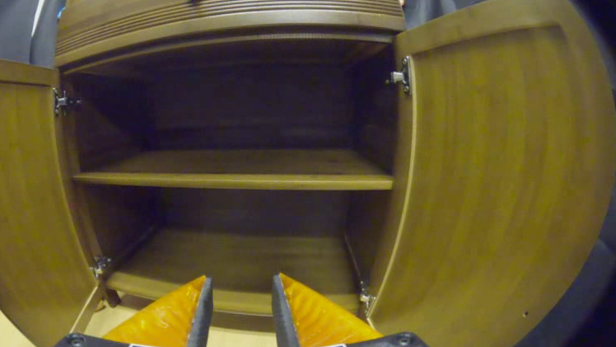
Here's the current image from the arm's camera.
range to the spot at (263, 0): 28.8 cm
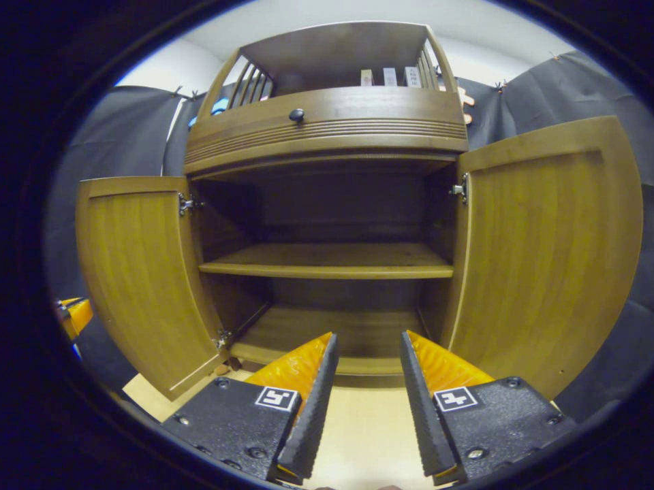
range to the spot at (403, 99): 30.0 cm
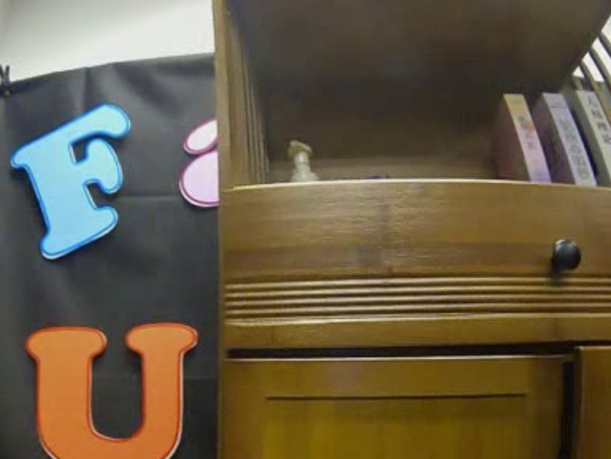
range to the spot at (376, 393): 34.6 cm
